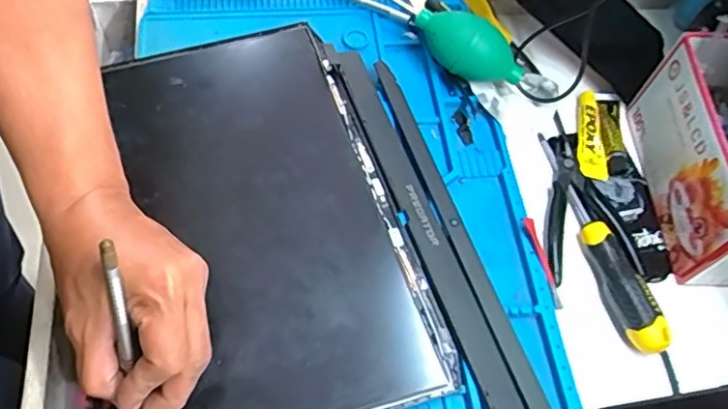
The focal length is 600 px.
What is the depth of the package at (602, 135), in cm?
52.1
